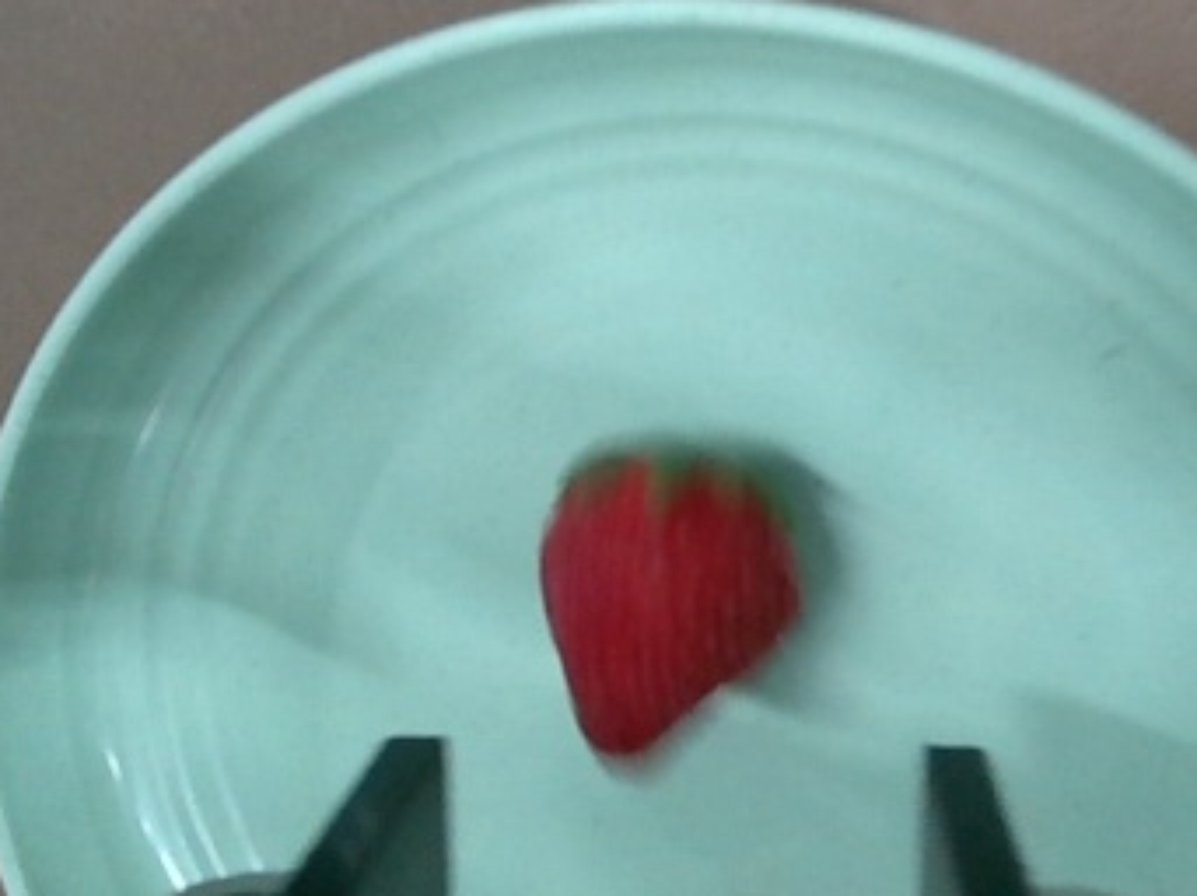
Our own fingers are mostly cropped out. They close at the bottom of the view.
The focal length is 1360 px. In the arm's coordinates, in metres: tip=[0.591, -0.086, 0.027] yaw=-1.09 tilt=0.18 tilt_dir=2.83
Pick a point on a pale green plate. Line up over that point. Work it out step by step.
Pale green plate: at (1177, 404)
Where the gripper would land: (718, 747)
Error right in the picture ≈ 0.059 m
Error up in the picture ≈ 0.053 m
Picture right, in the arm's axes = (cos(yaw), sin(yaw)) = (cos(-1.09), sin(-1.09)) = (0.462, -0.887)
Picture up, in the arm's axes = (-sin(yaw), cos(yaw)) = (0.887, 0.462)
Move = error right × picture right + error up × picture up = 0.059 × (0.462, -0.887) + 0.053 × (0.887, 0.462) = (0.074, -0.028) m
New position = tip + move = (0.591, -0.086) + (0.074, -0.028) = (0.665, -0.114) m
Length of the move = √(0.074² + (-0.028)²) = 0.079 m
Lined up already (within 0.02 m)? 0.079 ≥ 0.02, so no
